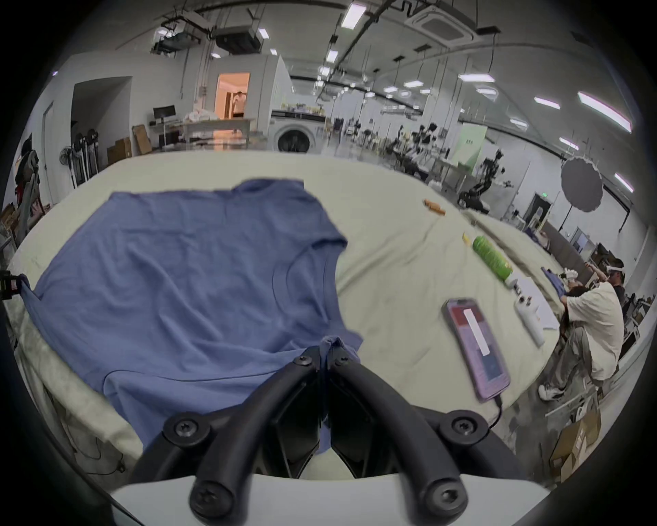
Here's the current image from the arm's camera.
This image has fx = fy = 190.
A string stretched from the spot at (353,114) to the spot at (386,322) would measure 8355 mm.
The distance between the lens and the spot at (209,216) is 331 mm.
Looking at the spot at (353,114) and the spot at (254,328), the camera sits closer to the spot at (254,328).
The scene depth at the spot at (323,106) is 5891 mm.
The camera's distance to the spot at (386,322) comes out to 227 mm.
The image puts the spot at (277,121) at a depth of 1630 mm.
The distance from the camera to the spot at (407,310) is 248 mm.
